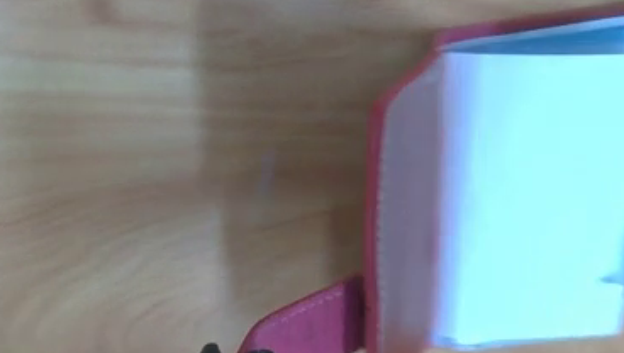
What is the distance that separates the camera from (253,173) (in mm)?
213

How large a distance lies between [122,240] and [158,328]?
0.102ft

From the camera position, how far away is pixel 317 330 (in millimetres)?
162

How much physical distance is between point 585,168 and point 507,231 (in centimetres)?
3.0

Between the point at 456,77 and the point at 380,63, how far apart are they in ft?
0.073

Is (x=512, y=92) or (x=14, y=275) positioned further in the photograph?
(x=512, y=92)

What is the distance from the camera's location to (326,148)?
0.219 meters

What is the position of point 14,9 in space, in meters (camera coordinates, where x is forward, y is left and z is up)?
(0.178, 0.073, 0.041)

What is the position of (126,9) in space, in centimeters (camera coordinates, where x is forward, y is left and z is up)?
(18.8, 4.7, 4.2)

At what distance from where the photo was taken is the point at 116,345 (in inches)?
8.37

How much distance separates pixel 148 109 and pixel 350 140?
60 millimetres

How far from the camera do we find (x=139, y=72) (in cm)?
19.3

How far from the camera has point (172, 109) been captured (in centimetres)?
19.9

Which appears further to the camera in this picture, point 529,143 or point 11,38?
point 529,143

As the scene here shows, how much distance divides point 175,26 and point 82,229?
61 millimetres

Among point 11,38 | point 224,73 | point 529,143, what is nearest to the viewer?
point 11,38

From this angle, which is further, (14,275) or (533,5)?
(533,5)

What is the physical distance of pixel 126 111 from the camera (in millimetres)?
195

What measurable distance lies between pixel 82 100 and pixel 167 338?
0.076 metres

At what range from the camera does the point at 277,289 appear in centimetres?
22.7

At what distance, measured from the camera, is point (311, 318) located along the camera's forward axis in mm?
161

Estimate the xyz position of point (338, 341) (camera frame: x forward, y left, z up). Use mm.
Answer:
(166, -6, -38)

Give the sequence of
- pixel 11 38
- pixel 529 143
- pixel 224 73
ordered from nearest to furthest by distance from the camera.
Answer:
pixel 11 38 < pixel 224 73 < pixel 529 143
